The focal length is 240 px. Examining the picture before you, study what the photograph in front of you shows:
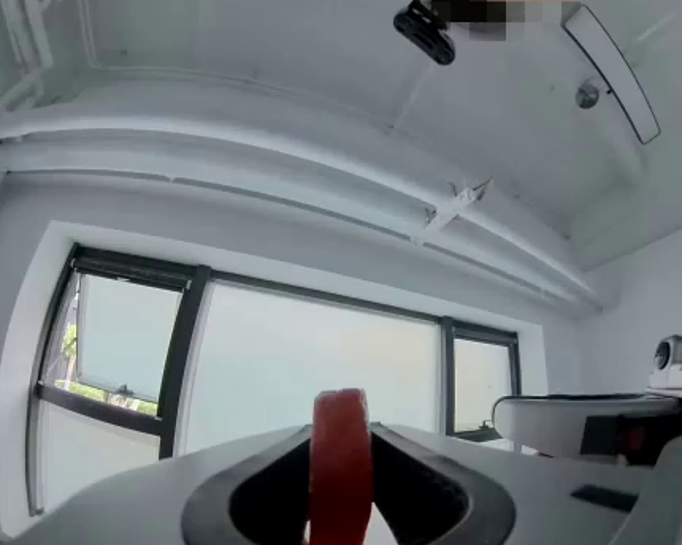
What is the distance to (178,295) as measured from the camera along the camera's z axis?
120.9cm

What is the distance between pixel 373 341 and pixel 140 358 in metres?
1.394

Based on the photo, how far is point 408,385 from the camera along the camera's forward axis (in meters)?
1.417

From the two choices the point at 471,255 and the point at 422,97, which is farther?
the point at 422,97

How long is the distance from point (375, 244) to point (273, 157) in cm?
68.7

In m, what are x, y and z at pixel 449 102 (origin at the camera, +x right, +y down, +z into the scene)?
(0.730, -1.192, 1.425)

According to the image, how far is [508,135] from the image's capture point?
1494 mm

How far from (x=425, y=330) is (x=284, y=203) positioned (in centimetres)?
125.1

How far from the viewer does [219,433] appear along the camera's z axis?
987mm

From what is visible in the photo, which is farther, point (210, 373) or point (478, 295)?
point (478, 295)

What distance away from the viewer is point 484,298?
4.831 feet

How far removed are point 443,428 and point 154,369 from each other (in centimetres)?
180.4

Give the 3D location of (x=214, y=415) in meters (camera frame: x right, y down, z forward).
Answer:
(-0.660, 0.725, 1.017)

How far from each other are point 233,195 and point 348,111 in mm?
1152

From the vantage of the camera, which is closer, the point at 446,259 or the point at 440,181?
the point at 440,181

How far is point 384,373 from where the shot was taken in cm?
140.3

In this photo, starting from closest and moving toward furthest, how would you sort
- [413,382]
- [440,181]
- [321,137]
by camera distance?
1. [321,137]
2. [440,181]
3. [413,382]

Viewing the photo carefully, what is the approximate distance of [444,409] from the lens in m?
1.346

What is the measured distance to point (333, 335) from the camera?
1.402 metres

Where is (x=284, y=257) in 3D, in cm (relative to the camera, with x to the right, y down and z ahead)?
(-26.6, -7.4, 112.7)

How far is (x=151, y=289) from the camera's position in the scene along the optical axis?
1178 mm

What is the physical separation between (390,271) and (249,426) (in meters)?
1.130

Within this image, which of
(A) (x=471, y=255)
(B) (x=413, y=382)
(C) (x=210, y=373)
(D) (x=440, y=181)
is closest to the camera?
(D) (x=440, y=181)
